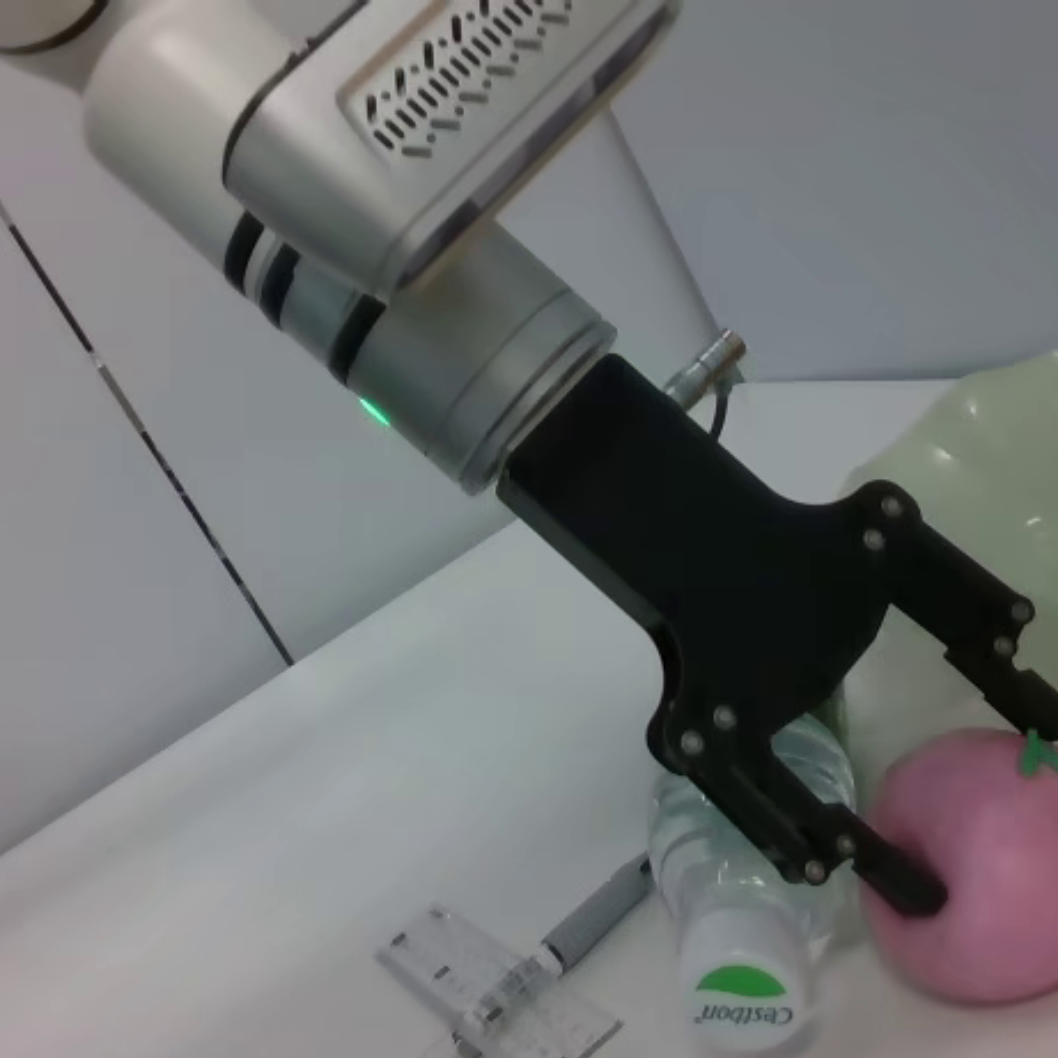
Operator: What's the straight distance from the pen seen at (x=600, y=912) over to the white cap seen at (x=744, y=962) (inches)? Leave out the unit.
Robot: 4.4
Operator: To pick up the white cap, how wide is it across (inches)? Leave out the unit.
Robot: 1.2
Operator: From where this photo was taken, how far away is the pen seen at (x=600, y=912) (inches)? Leave out the unit.
Robot: 17.4
